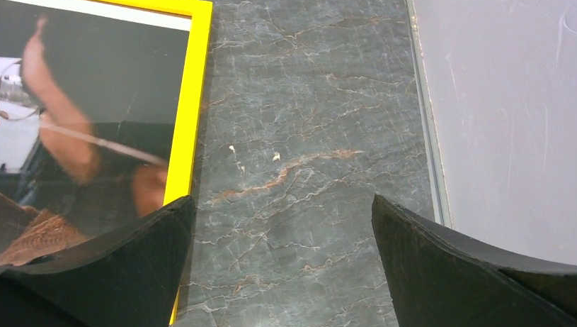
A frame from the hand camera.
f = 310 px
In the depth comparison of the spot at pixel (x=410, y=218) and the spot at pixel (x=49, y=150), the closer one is the spot at pixel (x=410, y=218).
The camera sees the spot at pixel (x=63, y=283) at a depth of 61 mm.
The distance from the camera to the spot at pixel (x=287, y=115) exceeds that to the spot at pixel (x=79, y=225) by 91 mm.
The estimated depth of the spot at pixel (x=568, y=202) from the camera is 266 mm.
